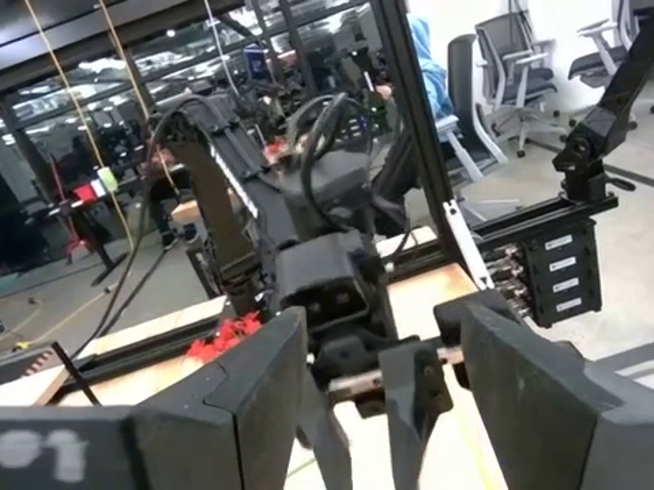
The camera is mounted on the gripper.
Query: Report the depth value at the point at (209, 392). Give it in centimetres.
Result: 6.4 cm
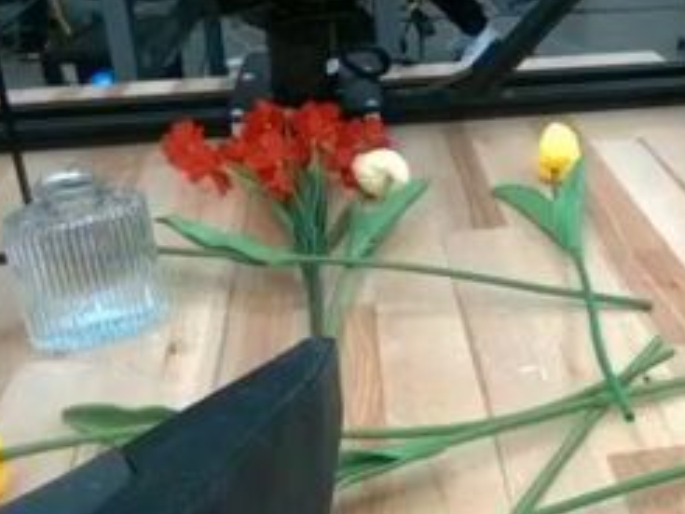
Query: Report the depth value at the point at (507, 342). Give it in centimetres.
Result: 43.7 cm
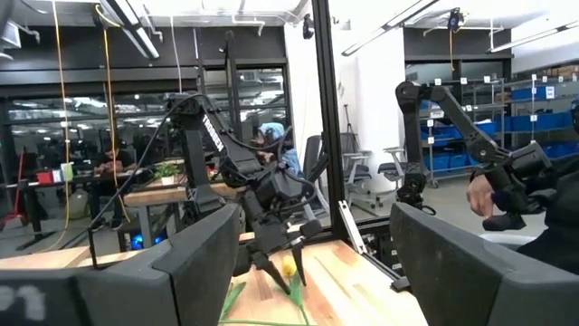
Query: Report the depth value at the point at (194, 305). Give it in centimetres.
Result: 6.7 cm
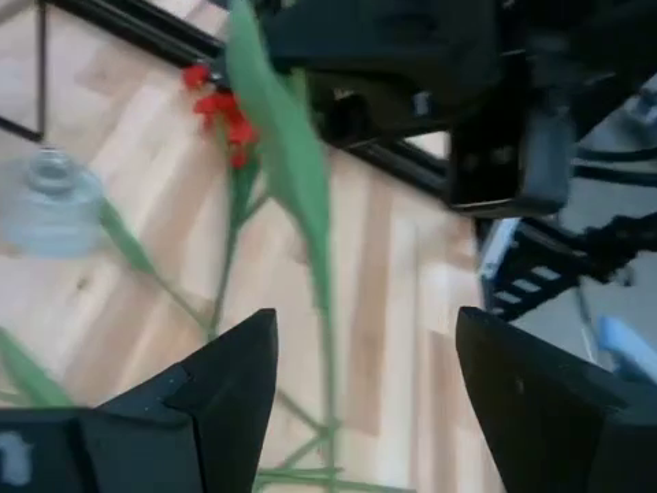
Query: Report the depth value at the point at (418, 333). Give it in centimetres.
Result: 49.3 cm
